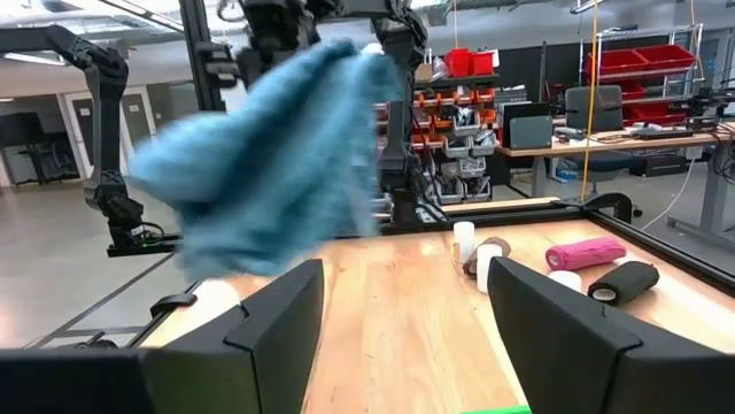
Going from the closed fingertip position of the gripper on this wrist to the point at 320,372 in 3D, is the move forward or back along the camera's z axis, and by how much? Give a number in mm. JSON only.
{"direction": "forward", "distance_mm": 267}

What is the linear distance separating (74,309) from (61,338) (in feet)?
1.092

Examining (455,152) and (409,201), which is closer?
(409,201)

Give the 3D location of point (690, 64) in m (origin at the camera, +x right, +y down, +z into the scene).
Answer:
(3.267, -1.468, 3.735)

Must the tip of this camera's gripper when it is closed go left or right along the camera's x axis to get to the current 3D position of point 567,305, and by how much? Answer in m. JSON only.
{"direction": "right", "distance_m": 0.029}

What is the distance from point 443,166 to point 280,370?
7.838 ft

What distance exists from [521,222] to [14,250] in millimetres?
4868

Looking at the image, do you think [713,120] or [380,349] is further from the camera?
[713,120]

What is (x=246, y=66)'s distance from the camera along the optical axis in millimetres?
415

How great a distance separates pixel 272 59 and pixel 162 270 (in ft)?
10.307

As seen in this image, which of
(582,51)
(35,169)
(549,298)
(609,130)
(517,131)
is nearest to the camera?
(549,298)

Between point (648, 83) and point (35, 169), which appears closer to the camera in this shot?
point (648, 83)

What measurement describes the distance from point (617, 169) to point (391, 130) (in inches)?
124.84

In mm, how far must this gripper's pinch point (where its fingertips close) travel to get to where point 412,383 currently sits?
280

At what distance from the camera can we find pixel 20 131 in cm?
490.1

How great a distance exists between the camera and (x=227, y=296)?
0.565 metres

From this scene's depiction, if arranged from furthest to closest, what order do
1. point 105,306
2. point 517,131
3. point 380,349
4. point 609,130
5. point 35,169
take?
point 35,169 → point 609,130 → point 105,306 → point 517,131 → point 380,349

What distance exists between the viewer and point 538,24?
4.645 m

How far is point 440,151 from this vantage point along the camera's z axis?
2.346 m

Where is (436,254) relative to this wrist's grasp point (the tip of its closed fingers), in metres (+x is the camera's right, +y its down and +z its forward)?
(0.106, 0.059, 0.532)

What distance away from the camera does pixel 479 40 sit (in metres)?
4.643

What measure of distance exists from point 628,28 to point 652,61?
41.25 inches

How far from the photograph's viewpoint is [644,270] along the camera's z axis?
1.502 ft

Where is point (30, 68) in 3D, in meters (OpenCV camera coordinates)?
(-4.336, -1.801, 4.701)

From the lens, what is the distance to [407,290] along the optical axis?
528 millimetres

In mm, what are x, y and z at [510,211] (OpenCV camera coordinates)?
(302, 3, 792)

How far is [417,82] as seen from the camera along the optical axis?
225.9 cm
